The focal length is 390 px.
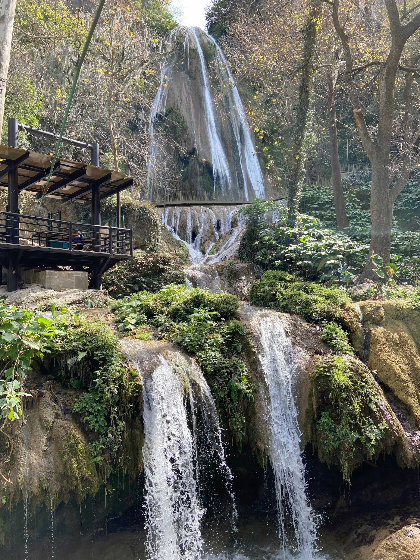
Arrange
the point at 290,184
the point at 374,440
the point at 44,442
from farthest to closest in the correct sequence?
the point at 290,184
the point at 374,440
the point at 44,442

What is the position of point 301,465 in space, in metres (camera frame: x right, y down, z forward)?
(1.58, 3.22, 6.69)

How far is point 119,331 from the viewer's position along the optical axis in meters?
7.94

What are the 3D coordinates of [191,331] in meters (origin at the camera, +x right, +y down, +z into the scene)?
(-0.37, 1.02, 7.68)

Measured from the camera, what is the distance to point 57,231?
15169 mm

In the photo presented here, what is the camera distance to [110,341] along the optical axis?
21.5 ft

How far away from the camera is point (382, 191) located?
1200 cm

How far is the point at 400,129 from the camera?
17.7m

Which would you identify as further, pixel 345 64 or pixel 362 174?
pixel 362 174

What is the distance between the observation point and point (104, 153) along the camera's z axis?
19824 millimetres

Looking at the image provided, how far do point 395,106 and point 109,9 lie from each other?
1398 cm

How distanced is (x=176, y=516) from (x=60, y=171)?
9899mm

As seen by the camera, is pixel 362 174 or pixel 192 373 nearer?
pixel 192 373

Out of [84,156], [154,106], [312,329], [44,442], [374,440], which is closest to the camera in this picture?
[44,442]

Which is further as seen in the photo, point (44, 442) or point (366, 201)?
point (366, 201)

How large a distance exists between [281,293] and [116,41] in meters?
13.5

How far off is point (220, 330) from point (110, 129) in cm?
1213

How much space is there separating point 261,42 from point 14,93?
423 inches

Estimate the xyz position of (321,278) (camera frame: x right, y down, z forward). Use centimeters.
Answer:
(343, -4, 1191)

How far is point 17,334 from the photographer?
18.8ft

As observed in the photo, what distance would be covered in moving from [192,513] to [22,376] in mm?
3313

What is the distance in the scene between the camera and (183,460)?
6041mm

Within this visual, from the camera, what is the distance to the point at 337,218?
673 inches
